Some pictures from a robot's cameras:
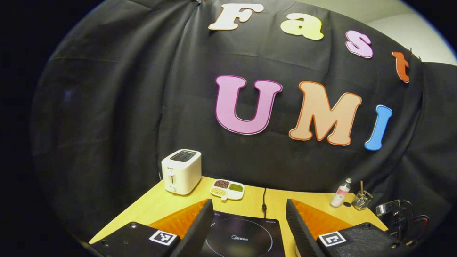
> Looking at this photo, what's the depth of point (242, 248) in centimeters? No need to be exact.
28 cm.
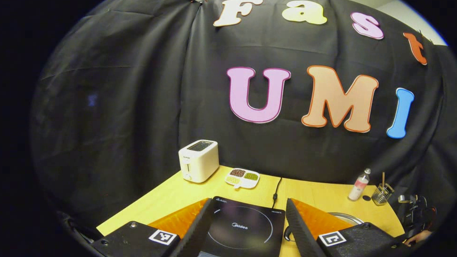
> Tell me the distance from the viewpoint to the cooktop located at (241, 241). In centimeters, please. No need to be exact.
29 cm.
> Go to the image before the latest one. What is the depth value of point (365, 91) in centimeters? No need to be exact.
50 cm.
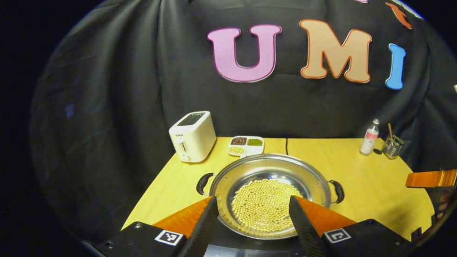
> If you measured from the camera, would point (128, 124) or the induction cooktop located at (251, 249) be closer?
The induction cooktop located at (251, 249).
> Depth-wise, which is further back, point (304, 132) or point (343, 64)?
Point (304, 132).
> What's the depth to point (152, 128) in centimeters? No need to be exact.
72 cm.
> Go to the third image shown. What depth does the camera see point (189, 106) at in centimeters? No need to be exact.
73 cm.
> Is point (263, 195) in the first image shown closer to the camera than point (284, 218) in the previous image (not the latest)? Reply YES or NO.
NO.
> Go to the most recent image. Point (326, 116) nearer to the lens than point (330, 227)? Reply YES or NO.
NO.
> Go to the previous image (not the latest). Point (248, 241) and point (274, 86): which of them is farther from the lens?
Point (274, 86).
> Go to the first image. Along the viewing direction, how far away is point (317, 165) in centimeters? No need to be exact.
65 cm.
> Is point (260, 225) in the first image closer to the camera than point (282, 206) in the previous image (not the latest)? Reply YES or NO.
YES.
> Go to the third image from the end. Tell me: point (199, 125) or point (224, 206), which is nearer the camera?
Point (224, 206).
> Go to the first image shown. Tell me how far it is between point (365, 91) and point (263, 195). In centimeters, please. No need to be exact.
80 cm.
